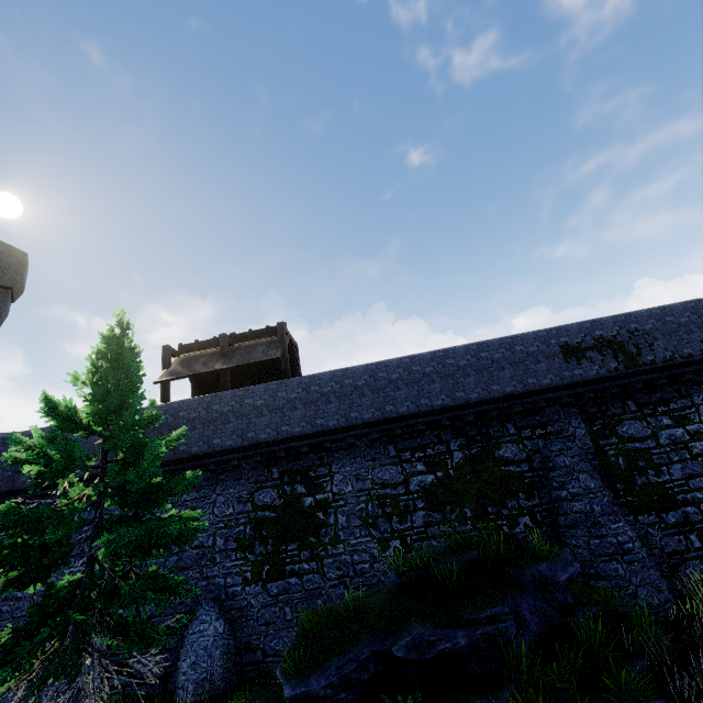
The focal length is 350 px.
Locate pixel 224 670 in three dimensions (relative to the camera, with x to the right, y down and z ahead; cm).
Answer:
(-437, 1098, 1209)

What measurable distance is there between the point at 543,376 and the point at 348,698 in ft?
41.1

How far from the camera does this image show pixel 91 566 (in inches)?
293

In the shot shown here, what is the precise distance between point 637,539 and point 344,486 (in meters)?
10.3

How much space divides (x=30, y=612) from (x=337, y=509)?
948 centimetres

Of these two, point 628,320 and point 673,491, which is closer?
point 673,491

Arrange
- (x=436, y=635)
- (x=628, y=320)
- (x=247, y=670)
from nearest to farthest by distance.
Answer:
(x=436, y=635) → (x=247, y=670) → (x=628, y=320)

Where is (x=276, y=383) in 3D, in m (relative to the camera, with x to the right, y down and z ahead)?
(-3.36, 1.45, 15.69)

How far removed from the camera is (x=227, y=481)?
14.9 metres

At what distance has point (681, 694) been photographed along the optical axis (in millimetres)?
7285

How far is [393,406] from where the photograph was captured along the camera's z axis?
48.6 feet

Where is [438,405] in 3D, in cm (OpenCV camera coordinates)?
(364, 227, 1466)

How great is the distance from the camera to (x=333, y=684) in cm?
762

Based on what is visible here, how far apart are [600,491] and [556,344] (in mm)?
5879

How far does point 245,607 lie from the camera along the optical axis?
13.2 metres

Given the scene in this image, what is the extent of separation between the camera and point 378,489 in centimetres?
1423

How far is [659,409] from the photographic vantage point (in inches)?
562

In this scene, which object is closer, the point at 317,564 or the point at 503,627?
the point at 503,627

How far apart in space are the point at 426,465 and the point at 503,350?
19.4ft

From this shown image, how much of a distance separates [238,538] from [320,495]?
3.62 metres

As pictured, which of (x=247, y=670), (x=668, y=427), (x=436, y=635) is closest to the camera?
(x=436, y=635)

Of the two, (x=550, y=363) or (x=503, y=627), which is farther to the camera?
(x=550, y=363)

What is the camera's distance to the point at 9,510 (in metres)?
6.26
